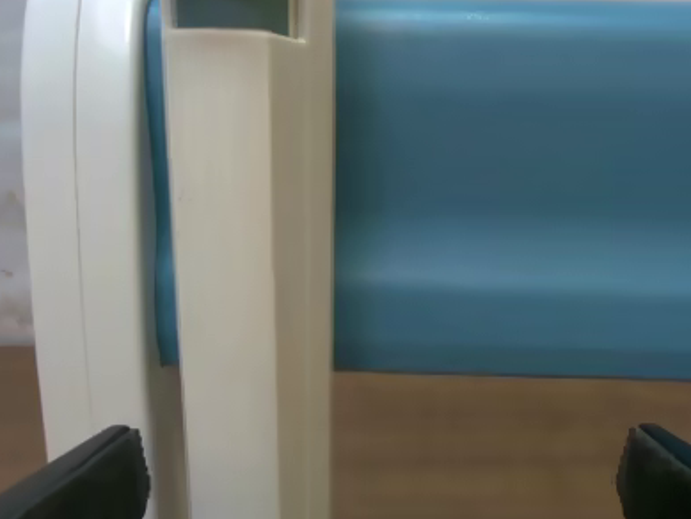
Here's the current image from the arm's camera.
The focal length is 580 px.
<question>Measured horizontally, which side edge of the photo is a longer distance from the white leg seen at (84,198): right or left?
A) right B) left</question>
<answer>A</answer>
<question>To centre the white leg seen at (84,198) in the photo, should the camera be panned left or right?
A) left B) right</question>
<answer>A</answer>
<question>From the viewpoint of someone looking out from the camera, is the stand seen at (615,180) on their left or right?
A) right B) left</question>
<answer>A</answer>
